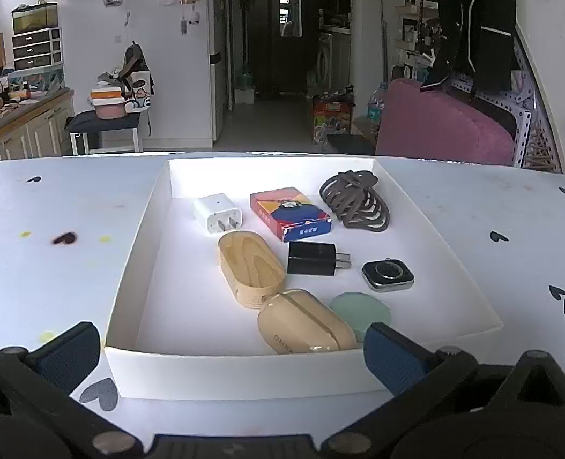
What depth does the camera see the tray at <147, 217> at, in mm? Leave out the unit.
367
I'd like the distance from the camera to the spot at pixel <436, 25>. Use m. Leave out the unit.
1.578
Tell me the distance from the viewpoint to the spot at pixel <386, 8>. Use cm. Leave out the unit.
233.5
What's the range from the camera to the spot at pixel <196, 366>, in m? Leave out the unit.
0.222
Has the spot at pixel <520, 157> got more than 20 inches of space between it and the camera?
yes
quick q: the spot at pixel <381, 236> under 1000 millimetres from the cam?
yes
